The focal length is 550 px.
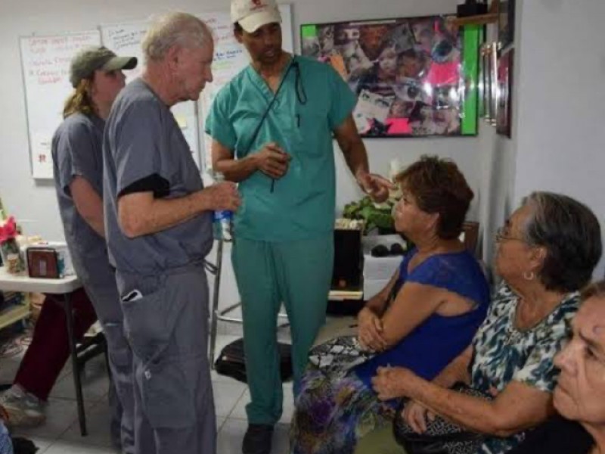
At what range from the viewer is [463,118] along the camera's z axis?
291 cm

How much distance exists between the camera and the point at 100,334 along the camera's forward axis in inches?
109

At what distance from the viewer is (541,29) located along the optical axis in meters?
1.52

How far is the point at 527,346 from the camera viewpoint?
1224 mm

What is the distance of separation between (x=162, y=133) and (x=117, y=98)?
178 millimetres

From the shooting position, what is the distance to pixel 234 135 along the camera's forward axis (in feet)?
7.25

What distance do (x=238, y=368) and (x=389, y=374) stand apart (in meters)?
1.48

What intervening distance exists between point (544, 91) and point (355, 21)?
5.20ft

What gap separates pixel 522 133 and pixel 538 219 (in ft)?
1.45

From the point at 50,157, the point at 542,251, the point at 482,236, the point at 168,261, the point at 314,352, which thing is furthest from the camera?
the point at 50,157

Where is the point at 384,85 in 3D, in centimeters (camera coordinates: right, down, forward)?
(44, -76, 295)

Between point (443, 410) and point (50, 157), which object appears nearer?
point (443, 410)

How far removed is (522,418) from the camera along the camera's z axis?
1.16 metres

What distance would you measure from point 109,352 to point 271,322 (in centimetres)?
61

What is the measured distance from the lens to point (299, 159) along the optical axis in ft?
6.74

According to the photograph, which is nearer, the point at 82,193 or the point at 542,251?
the point at 542,251

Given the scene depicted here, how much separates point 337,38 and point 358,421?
2091 mm

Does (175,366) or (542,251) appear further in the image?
(175,366)

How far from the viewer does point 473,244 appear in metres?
2.63

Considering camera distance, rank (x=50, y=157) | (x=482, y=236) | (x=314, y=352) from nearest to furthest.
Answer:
(x=314, y=352) < (x=482, y=236) < (x=50, y=157)

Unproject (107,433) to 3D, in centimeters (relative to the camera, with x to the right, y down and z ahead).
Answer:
(-85, 89, 238)

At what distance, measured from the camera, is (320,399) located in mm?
1678

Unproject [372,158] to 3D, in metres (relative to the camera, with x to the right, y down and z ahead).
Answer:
(0.39, -0.38, 3.10)
